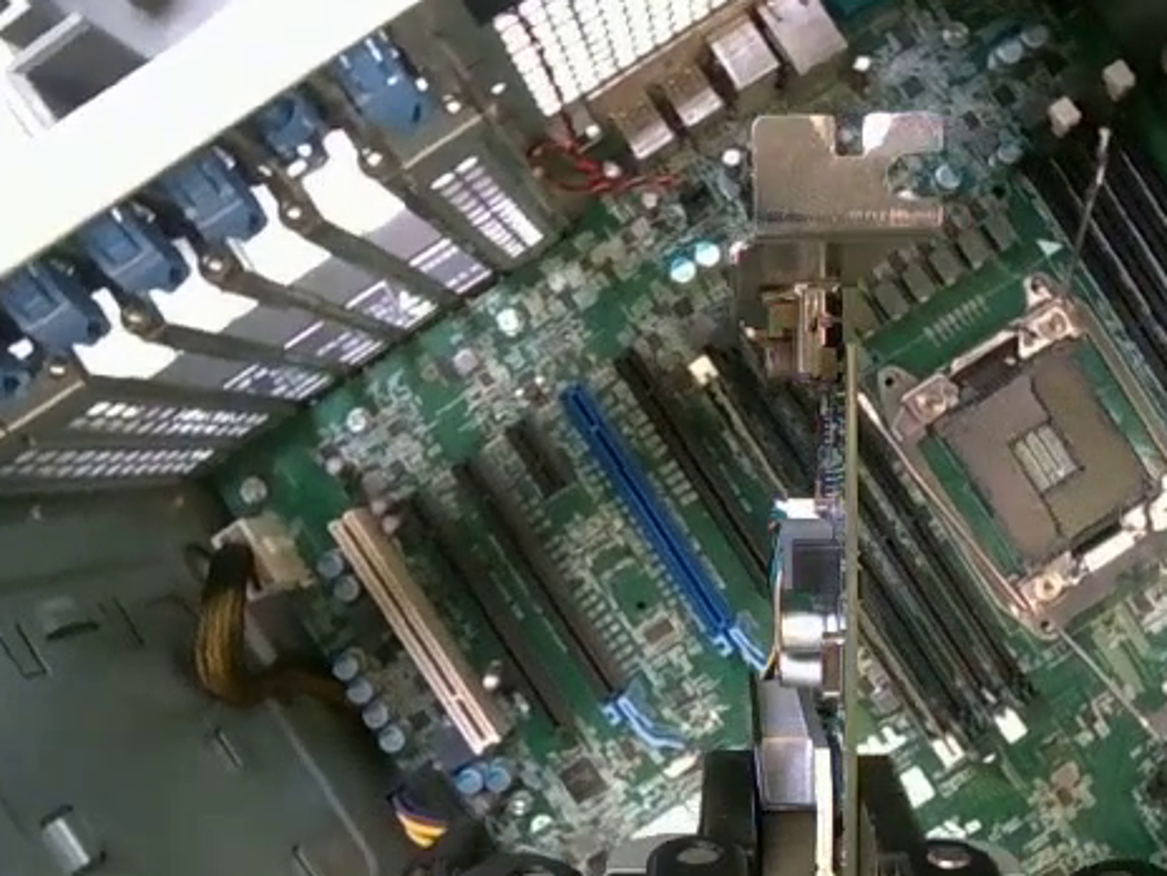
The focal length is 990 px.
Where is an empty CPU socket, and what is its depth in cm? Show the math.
Location: (1042, 456)
Edges: (973, 347), (1121, 578)
Span in the image = √((1121 − 973)² + (578 − 347)²) = 274 px
Real span ≈ 8.6 cm
Depth = focal length × real span ÷ span in the image = 990 × 8.6 ÷ 274 = 31.1 cm
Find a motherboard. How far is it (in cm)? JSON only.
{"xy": [554, 595], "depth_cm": 31.0}
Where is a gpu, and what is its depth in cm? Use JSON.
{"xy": [816, 547], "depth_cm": 15.0}
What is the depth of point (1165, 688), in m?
0.317
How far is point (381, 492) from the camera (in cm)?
31.9
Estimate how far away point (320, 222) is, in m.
0.212
